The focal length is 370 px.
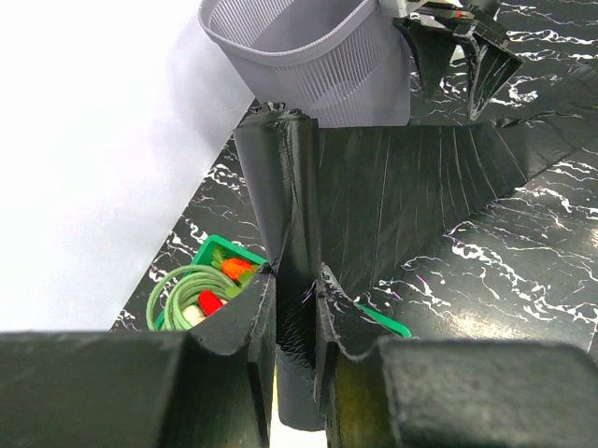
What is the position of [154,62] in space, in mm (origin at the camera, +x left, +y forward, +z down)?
(229, 567, -260)

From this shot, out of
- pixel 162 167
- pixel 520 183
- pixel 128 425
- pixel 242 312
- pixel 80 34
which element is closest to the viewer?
pixel 128 425

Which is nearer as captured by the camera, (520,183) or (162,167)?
(520,183)

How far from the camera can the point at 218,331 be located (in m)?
0.077

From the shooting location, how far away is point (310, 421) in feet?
0.465

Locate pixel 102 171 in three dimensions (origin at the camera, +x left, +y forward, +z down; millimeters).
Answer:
(306, 558, -87)

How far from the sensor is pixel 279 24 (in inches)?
22.59

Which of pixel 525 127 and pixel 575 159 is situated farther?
pixel 525 127

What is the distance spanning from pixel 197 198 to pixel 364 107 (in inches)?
16.02

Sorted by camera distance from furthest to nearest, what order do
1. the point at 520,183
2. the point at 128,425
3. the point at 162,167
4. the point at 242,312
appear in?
the point at 162,167, the point at 520,183, the point at 242,312, the point at 128,425

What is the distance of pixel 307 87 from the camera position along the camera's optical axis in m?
0.448

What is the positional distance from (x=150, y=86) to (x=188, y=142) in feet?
0.441

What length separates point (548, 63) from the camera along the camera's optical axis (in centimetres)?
64.5

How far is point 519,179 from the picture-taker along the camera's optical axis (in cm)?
57.7

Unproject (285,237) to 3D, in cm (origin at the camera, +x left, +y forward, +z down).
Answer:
(0.5, 11.3, 0.3)

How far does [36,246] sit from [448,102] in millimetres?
720

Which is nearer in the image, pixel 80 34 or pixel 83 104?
pixel 80 34

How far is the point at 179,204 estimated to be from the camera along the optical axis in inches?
29.02

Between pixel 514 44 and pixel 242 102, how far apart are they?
546 millimetres

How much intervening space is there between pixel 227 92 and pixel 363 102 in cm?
35.5

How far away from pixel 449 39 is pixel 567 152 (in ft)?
0.935

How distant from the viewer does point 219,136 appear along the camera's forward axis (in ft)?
2.514

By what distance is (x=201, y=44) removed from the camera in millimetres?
634
